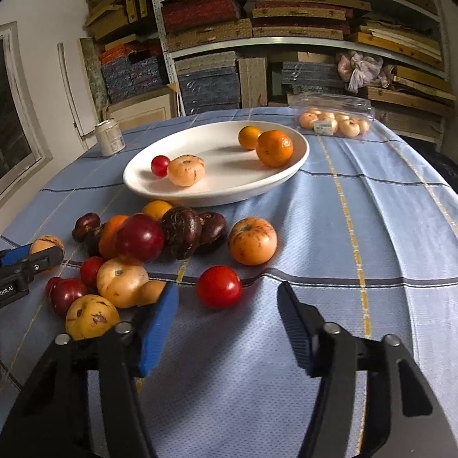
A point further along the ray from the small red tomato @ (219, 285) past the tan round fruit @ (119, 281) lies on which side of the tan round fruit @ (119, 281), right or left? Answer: left
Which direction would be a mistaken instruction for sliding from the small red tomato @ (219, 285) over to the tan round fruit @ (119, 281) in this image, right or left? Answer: right
